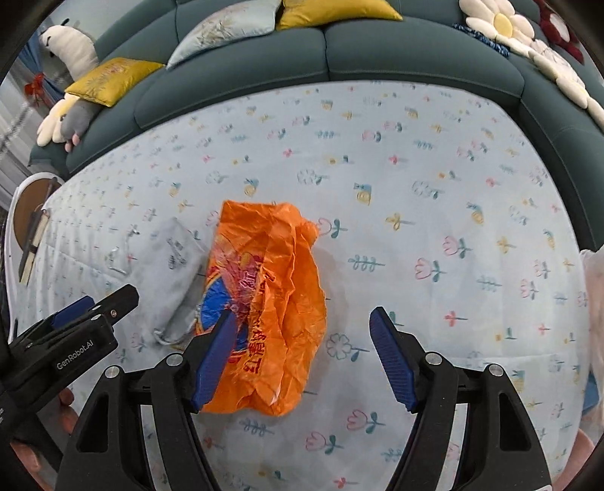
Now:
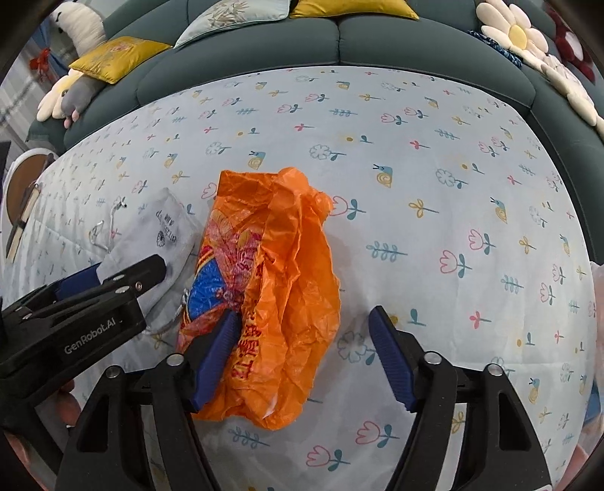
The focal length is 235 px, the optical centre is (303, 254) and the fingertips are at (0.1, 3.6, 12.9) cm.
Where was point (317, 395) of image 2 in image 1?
[312, 387]
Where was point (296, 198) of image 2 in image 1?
[291, 229]
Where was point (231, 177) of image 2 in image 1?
[232, 207]
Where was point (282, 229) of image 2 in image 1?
[280, 253]
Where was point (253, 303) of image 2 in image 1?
[257, 313]
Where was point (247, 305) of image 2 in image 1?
[253, 315]
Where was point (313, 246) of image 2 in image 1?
[304, 265]
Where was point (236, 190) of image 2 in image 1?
[237, 218]
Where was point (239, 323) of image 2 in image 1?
[246, 330]
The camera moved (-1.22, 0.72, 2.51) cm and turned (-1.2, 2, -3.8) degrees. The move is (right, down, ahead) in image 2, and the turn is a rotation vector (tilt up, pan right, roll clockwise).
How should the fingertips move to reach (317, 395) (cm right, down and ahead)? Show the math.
Match in image 1: (312, 387)
Lens distortion: too large to triangulate
Depth by eye: about 10.7 cm
Right of the camera: about 0.8 cm
Down from the camera: about 7.4 cm
Offset = (right, down, depth) - fingertips = (0.8, 7.4, 10.7) - (0.1, 3.6, 12.9) = (0.7, 3.8, -2.2) cm
Is that point where the fingertips would close? no
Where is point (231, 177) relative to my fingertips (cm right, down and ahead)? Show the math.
Match in image 1: (232, 207)
Lens distortion: too large to triangulate
Depth by eye: about 13.6 cm
Right of the camera: about -4.5 cm
Down from the camera: about -4.8 cm
Offset = (right, down, depth) - fingertips = (-4.5, -4.8, 13.6) - (0.1, 3.6, 12.9) = (-4.6, -8.4, 0.7) cm
Is that point where the fingertips would close? no
